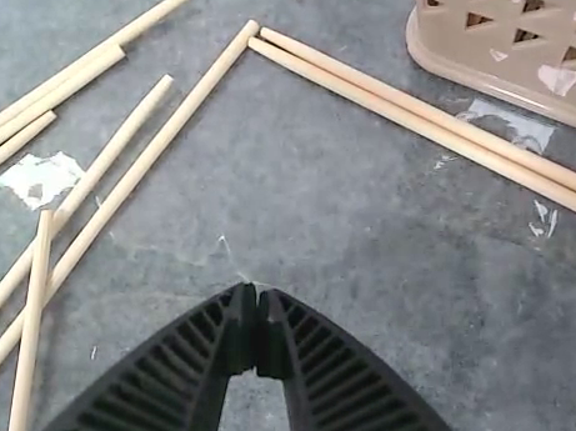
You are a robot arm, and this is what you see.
Operator: Please estimate how far the surface at (291, 75) lies from the grey mat at (389, 287). Answer in mm. Just the number.
Robot: 91
Operator: Could you estimate how far the grey mat at (389, 287) is from the camera? Answer in mm. Just the number.
Robot: 193
Operator: From the viewpoint of this shot, is the surface at (440, 175) under 500 mm away? Reply YES or NO.
Robot: YES
Operator: What distance is the surface at (301, 113) from the camera at? Answer in mm. Just the number.
Robot: 218
Operator: Distance of the surface at (165, 154) from the lens? Answer in mm. Just the number.
Robot: 226
Operator: Estimate depth: the surface at (29, 188). Answer in mm. Just the number.
Robot: 234
Operator: At what distance from the camera does the surface at (209, 10) appear? Answer in mm. Just the number.
Robot: 240
Operator: Estimate how far from the lens the surface at (291, 75) is. Answer in mm. Just the number.
Robot: 223
